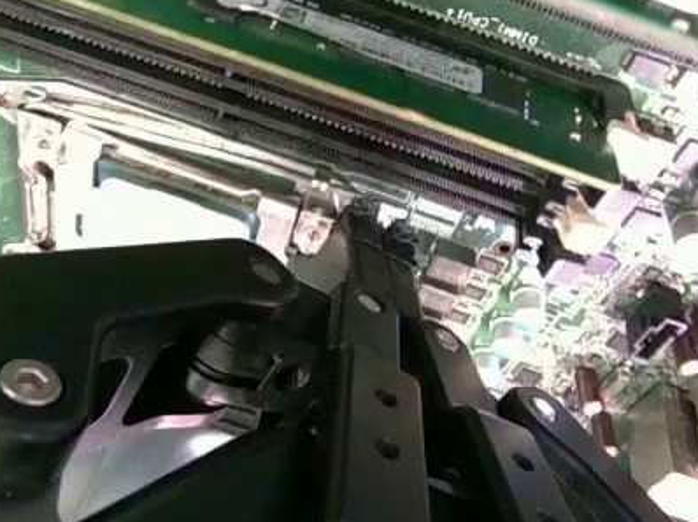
In terms of distance to the camera, between the spot at x=302, y=25 and the spot at x=9, y=484 the larger belongs to the spot at x=302, y=25.
The camera sees the spot at x=183, y=307 at a depth of 9.9 centimeters.
The spot at x=162, y=130 sits 16.1 centimeters from the camera.
A string stretched from the spot at x=684, y=88 to the spot at x=644, y=163 would measure 1.6 centimeters.
Along the camera's viewing axis, the spot at x=684, y=88 is 13.7 centimeters out.
The distance from the camera to the spot at x=99, y=239 comes out to 18.4 centimeters.
